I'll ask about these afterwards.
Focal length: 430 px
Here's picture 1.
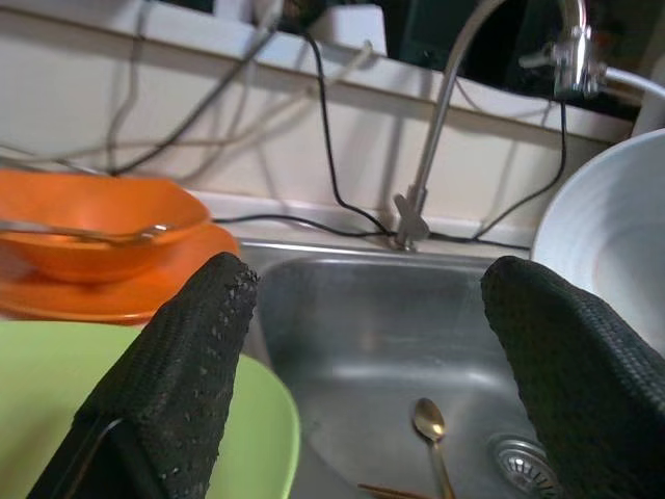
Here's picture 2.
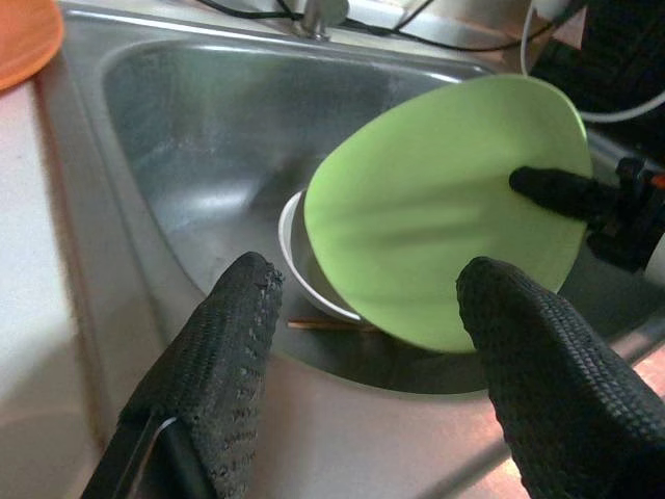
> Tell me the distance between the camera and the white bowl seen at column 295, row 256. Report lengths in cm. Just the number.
37.5
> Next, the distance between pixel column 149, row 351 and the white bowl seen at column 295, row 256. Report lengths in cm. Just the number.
25.6
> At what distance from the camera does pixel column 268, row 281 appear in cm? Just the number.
8.9
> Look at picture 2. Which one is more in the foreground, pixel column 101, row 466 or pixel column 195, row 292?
pixel column 101, row 466
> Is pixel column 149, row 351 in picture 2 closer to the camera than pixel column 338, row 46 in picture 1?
Yes.
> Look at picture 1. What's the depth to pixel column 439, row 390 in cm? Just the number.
59.8
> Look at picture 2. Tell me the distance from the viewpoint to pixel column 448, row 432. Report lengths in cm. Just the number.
13.4
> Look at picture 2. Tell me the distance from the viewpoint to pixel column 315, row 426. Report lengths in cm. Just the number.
12.2
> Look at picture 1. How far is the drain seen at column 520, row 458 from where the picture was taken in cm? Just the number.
52.6
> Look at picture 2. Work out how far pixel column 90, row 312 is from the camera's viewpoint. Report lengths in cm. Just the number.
12.8
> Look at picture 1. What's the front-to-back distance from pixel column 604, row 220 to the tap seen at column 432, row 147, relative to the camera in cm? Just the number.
28.5
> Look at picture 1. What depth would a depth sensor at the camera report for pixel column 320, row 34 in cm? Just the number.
47.8
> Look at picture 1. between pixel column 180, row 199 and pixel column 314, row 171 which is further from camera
pixel column 314, row 171
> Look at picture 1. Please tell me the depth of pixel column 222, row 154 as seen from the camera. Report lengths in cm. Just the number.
51.9
